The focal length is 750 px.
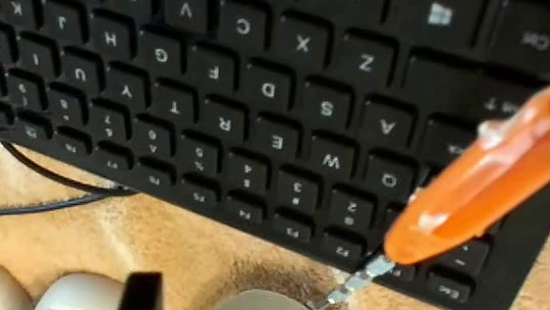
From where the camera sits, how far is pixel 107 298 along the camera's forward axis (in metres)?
0.411

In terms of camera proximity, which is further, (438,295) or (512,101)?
(438,295)

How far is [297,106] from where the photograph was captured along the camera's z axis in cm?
23.3

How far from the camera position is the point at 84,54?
10.16 inches

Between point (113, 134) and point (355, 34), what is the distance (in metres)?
0.108

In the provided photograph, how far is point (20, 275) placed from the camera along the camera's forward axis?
46.3 cm

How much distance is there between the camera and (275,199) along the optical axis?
0.863 ft

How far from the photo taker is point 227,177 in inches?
10.49

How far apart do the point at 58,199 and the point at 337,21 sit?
0.747 feet

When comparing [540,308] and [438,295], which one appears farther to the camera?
[540,308]

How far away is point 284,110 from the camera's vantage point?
23.3 centimetres

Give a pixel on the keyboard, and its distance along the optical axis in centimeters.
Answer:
(173, 56), 23.9 centimeters

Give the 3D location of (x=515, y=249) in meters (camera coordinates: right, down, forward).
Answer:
(0.073, 0.029, 0.233)

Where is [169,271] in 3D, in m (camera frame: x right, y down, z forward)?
(-0.056, 0.062, 0.389)

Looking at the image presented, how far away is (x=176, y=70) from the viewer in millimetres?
242

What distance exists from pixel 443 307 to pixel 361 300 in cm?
8.5

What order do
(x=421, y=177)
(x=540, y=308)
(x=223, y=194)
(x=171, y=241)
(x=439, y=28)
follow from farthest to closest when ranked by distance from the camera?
(x=171, y=241)
(x=540, y=308)
(x=223, y=194)
(x=421, y=177)
(x=439, y=28)

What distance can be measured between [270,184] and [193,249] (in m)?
0.125
